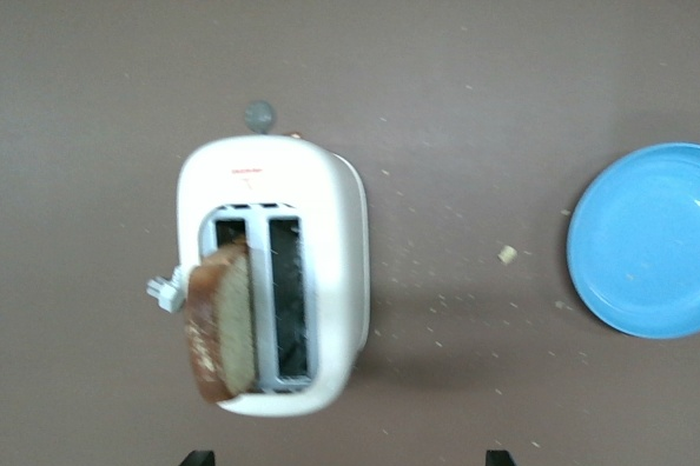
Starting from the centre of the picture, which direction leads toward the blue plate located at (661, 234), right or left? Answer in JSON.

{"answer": "right"}

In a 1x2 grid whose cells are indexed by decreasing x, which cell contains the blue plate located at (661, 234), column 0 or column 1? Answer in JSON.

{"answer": "column 0"}

